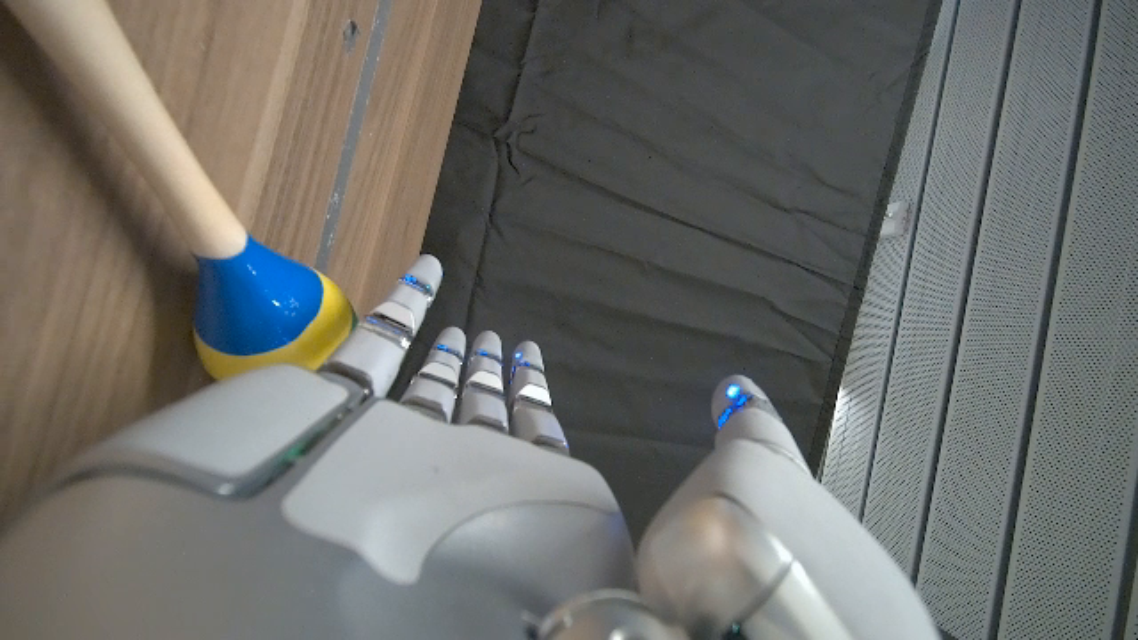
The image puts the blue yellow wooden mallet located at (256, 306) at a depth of one hundred forty-one millimetres.
